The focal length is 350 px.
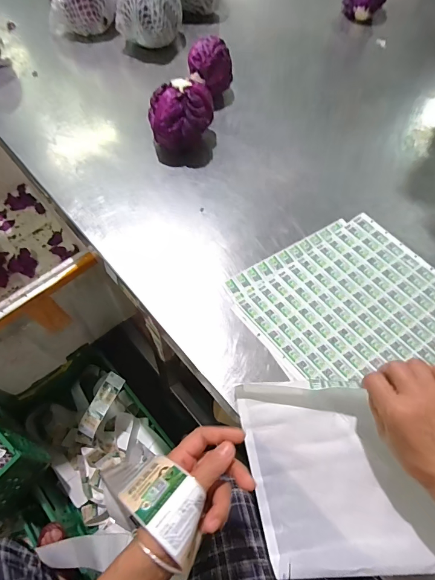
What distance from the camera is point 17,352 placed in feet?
2.44

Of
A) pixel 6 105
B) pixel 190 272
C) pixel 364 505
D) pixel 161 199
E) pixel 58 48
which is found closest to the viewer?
pixel 364 505

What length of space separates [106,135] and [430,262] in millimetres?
594

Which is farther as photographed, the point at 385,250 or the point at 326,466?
the point at 385,250

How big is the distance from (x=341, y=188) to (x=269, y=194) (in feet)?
0.39

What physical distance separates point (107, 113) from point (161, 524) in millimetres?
725

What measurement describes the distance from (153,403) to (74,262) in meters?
0.54

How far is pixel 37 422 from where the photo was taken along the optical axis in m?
1.07

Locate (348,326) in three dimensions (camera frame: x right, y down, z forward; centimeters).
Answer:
(17.7, 5.8, 52.2)

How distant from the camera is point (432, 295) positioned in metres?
0.56

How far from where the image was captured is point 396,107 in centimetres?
75.9

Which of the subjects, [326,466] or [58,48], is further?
[58,48]

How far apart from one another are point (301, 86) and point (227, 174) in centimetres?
27.2

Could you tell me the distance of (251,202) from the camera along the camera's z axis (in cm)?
62.6

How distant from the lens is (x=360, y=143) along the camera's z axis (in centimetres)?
70.7

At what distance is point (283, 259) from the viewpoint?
57.1cm

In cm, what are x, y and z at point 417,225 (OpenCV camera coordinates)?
(30.9, -9.3, 63.7)

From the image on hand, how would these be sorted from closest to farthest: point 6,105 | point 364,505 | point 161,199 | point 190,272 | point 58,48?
point 364,505, point 190,272, point 161,199, point 6,105, point 58,48

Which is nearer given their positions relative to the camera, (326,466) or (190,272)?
(326,466)

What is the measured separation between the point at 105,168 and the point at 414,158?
53.7cm

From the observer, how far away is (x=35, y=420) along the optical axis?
3.502 ft

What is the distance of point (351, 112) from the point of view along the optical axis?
0.76 metres

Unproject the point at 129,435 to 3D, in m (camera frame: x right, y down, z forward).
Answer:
(-0.303, 0.498, 1.093)
